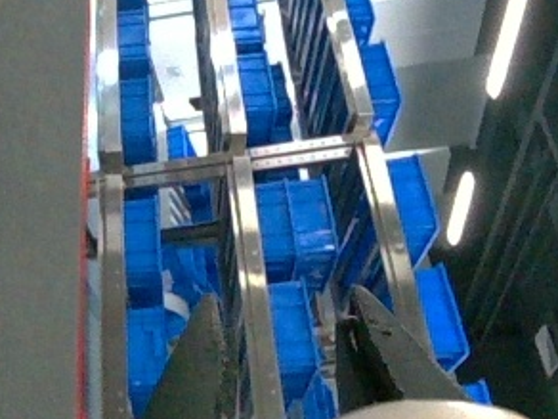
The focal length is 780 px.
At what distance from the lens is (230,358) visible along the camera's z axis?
97 mm

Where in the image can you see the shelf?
(226, 146)

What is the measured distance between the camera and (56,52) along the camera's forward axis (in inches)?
29.76

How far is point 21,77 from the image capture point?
629 mm

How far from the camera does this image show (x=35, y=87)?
66.7cm

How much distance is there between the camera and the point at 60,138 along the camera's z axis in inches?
29.03

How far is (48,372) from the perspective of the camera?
0.622 metres

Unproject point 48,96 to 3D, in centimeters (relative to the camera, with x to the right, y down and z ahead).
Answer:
(-22.1, -10.8, 71.1)

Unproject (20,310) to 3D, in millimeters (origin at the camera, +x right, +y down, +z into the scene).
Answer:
(-193, 76, 563)

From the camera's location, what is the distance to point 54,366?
2.088ft

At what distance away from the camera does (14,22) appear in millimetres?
625
